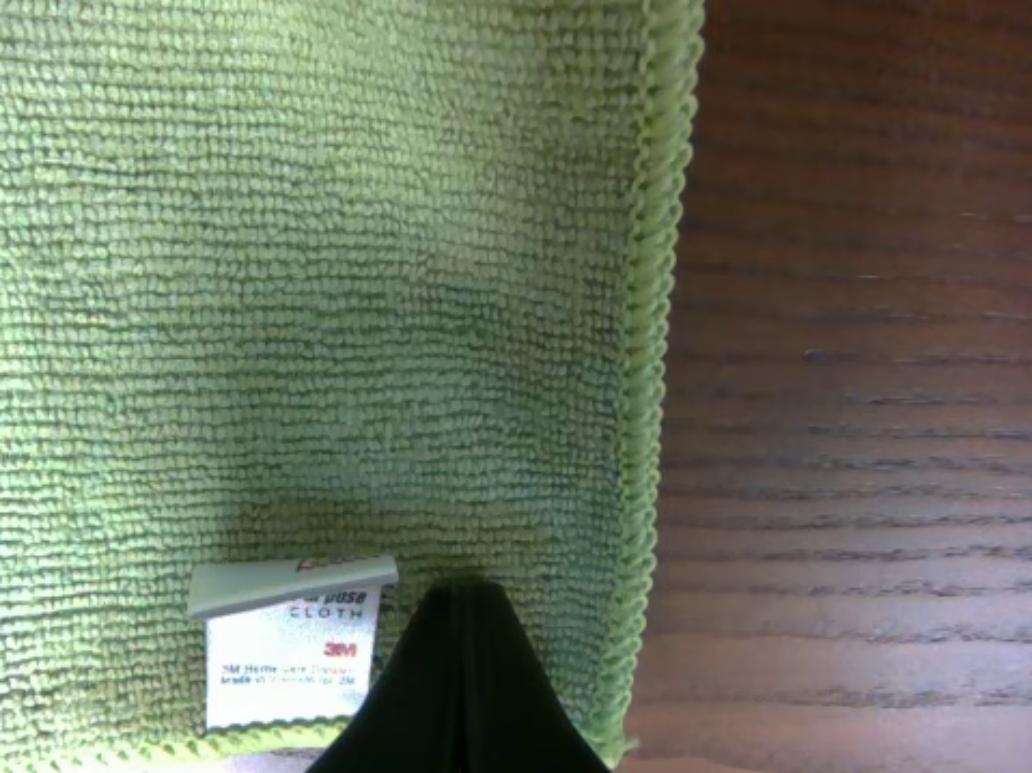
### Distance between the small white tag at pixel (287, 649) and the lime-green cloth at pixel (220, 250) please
5.0 cm

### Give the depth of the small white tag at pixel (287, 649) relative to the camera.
8.9 cm

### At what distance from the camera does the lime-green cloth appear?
7.8 cm

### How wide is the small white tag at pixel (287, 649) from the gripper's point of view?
2.0 cm

